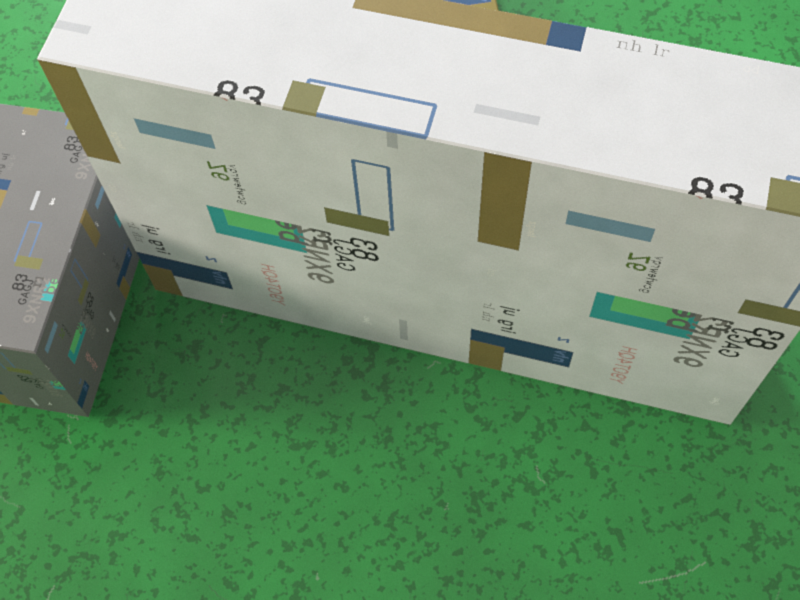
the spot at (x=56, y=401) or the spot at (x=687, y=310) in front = the spot at (x=687, y=310)
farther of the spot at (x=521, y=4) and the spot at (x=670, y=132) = the spot at (x=521, y=4)
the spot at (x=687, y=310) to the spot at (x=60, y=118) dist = 30 cm
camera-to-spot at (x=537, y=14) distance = 63 cm
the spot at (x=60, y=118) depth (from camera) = 51 cm
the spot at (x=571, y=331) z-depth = 47 cm
